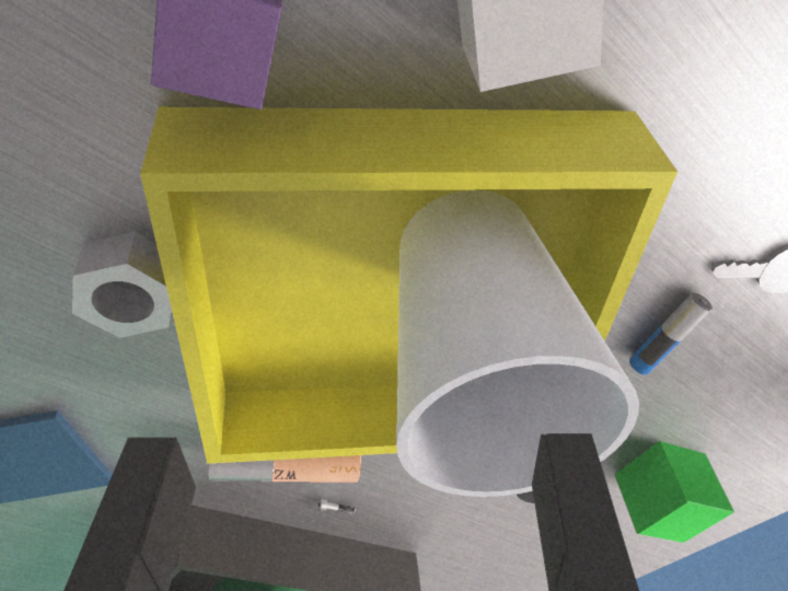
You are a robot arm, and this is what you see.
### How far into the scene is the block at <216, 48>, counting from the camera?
Estimated at 16.3cm.

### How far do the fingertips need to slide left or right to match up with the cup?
Just about 3.0cm to the right.

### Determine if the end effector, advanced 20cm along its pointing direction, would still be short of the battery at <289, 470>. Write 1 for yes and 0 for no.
0

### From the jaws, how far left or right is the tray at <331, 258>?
1.8cm to the left to line up with the tray at <331, 258>.

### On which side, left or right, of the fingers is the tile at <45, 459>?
I'm going with left.

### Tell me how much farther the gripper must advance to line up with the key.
14.4cm from the fingertips.

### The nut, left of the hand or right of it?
The answer is left.

